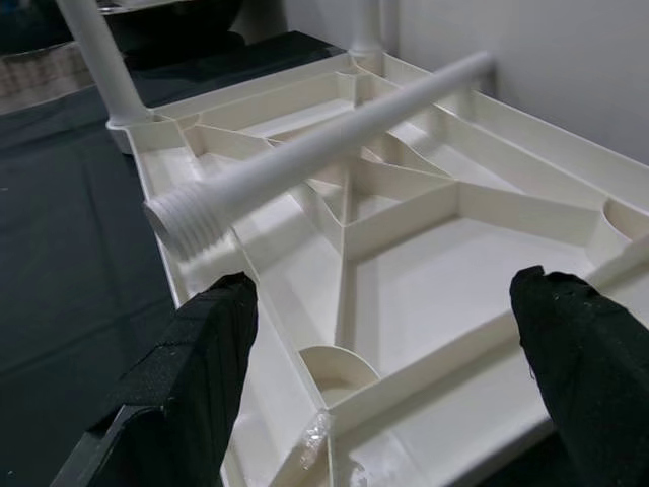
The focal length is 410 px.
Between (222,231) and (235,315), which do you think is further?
(222,231)

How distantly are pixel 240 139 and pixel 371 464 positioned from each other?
327mm

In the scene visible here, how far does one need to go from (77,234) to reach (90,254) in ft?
0.127

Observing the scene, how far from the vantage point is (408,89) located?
1.181 ft

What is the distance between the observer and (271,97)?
0.495m

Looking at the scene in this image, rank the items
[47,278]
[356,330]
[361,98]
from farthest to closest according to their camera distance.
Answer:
[361,98] > [47,278] > [356,330]

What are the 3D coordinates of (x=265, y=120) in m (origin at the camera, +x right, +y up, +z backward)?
(-0.065, 0.141, -0.485)

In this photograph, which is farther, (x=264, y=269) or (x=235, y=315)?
(x=264, y=269)

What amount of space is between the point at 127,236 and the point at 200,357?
344 mm

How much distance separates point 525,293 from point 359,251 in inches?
7.76

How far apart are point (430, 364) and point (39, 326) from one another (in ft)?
0.920

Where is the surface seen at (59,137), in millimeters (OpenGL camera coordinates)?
(-357, 140, -561)

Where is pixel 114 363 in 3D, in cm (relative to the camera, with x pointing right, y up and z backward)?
(-13.5, -8.2, -26.9)

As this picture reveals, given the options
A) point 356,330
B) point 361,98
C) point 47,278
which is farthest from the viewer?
point 361,98

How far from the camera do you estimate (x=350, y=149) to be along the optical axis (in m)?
0.322

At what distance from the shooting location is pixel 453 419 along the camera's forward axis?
0.185 m

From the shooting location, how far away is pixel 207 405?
0.070 m

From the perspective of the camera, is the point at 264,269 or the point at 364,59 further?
the point at 364,59

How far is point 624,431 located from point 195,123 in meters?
0.470

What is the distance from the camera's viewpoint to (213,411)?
73mm

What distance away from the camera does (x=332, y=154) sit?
0.312 meters

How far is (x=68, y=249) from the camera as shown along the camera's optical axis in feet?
1.212

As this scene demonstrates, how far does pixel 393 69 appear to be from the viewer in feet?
1.726
